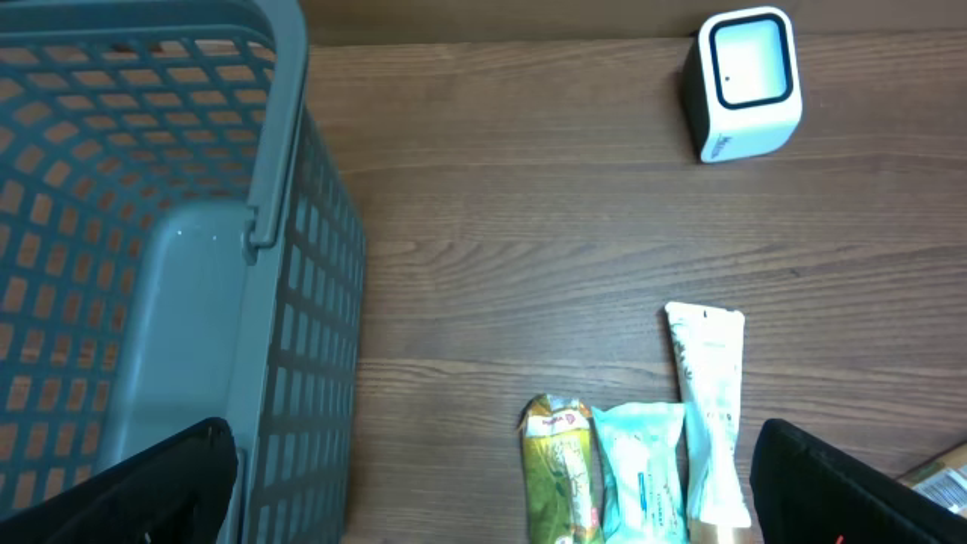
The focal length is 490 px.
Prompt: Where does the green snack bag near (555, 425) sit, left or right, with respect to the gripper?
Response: right

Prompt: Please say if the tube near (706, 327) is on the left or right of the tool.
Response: right

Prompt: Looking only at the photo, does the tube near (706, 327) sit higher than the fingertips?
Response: yes

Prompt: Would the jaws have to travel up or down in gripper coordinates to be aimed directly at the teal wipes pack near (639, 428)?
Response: down

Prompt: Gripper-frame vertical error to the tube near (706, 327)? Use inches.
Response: down by 6.8 inches

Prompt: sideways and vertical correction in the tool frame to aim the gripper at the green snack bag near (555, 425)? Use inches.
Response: right by 2.3 inches and down by 9.0 inches

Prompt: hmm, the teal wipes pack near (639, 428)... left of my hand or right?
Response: right

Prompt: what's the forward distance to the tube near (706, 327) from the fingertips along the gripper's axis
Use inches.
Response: 12.4 inches

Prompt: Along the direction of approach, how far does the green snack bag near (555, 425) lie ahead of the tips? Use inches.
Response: 9.8 inches

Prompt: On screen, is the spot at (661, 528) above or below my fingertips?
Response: below

